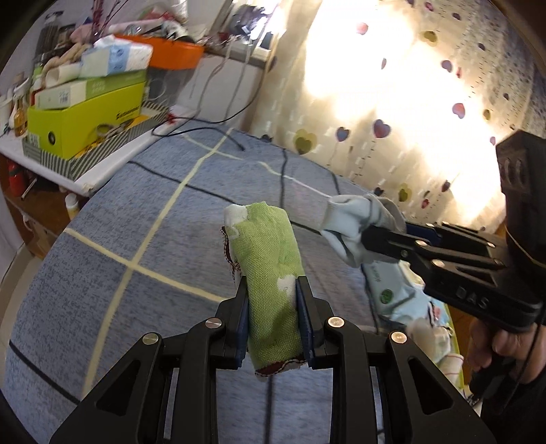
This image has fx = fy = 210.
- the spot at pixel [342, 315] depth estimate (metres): 0.254
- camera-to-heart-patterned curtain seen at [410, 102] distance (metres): 0.485
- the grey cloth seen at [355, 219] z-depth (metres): 0.138
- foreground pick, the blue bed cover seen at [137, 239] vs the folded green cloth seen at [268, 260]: folded green cloth
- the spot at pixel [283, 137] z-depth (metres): 0.575
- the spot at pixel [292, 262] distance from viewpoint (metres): 0.119
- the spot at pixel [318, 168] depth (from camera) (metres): 0.570
